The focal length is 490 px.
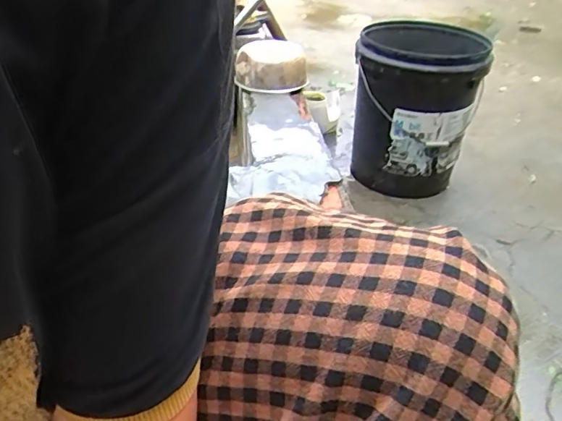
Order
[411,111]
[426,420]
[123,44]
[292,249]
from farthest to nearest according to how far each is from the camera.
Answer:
[411,111] → [292,249] → [426,420] → [123,44]

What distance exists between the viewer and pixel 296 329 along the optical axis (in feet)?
0.81

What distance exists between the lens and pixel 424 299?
227 mm

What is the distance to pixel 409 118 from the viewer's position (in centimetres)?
116.0

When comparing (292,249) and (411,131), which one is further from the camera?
(411,131)

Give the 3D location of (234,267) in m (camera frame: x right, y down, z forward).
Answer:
(-0.028, 0.034, 0.294)

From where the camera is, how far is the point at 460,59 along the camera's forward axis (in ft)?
3.78

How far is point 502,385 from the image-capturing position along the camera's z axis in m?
0.22

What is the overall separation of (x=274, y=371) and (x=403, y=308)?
7.4cm

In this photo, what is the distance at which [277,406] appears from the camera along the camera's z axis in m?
0.25

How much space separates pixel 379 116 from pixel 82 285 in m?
1.13

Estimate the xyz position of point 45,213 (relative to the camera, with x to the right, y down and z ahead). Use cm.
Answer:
(-8.4, 0.1, 17.5)

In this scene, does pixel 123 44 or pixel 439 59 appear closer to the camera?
pixel 123 44

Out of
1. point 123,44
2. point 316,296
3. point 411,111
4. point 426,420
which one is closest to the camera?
point 123,44

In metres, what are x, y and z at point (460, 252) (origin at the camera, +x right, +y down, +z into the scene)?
(0.090, 0.021, 0.246)

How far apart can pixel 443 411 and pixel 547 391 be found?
711 millimetres

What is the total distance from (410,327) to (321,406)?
0.06m

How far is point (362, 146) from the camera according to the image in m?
1.36

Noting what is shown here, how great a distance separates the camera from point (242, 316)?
0.886ft

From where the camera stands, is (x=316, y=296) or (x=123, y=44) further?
(x=316, y=296)

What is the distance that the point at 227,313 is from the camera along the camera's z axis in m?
0.28

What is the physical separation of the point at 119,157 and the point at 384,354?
0.473 feet

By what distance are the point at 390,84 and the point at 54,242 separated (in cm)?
108.4
